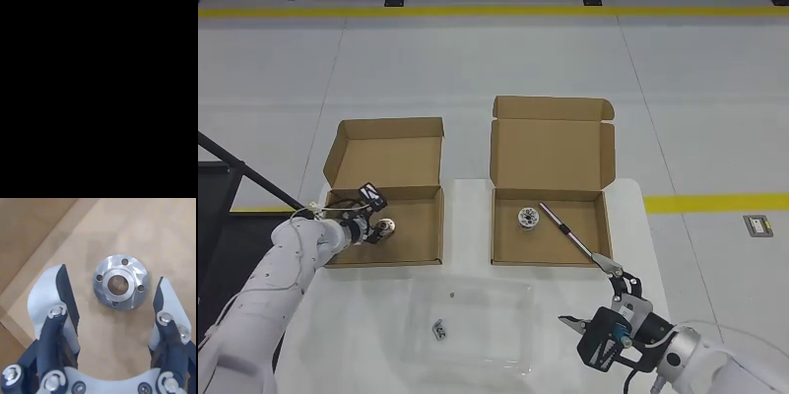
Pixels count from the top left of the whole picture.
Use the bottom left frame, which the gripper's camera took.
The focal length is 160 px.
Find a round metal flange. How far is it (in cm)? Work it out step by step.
Pixel: (121, 286)
Opposite edges: (95, 269), (146, 295)
Size in the image = √((146 - 95)² + (295 - 269)²) = 57 px
Real size ≈ 5.4 cm
Depth = focal length · real size / size in the image = 160 · 5.4 / 57 = 15.2 cm
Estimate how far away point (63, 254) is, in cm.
16.1
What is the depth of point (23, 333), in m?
0.178
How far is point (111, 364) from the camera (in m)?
0.172
